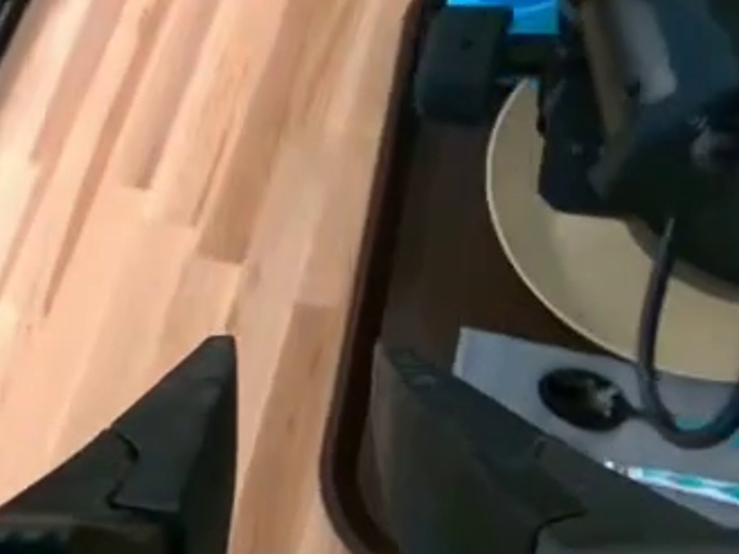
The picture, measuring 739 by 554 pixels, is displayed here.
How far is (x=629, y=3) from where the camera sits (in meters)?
0.24

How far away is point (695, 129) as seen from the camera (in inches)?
9.06

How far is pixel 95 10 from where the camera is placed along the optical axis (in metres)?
0.62

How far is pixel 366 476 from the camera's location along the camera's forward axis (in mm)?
460

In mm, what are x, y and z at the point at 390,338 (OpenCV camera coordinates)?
(12, 40, 490)

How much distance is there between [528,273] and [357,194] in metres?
0.13

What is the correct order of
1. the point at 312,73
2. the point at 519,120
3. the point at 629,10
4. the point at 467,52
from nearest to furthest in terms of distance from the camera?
the point at 629,10, the point at 467,52, the point at 519,120, the point at 312,73

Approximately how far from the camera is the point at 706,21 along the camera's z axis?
0.22 m

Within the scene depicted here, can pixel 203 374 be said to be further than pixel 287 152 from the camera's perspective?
No

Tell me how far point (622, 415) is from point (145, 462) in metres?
0.43

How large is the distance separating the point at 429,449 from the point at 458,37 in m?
0.31

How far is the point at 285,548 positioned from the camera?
0.45 m

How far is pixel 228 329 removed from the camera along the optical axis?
1.652ft

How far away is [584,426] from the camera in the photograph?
455 mm

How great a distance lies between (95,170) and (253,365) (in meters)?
0.21

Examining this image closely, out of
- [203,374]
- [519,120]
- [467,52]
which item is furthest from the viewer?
[519,120]

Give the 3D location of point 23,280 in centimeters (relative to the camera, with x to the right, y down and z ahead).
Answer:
(-26.5, 0.3, 52.7)

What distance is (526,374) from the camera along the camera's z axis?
468 mm

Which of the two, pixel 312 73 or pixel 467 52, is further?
pixel 312 73

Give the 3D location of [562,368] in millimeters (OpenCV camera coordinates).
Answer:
(114, 55, 469)

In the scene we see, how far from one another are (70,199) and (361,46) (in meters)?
0.26

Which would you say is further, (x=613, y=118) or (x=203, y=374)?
(x=613, y=118)

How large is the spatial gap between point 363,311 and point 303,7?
0.28 m
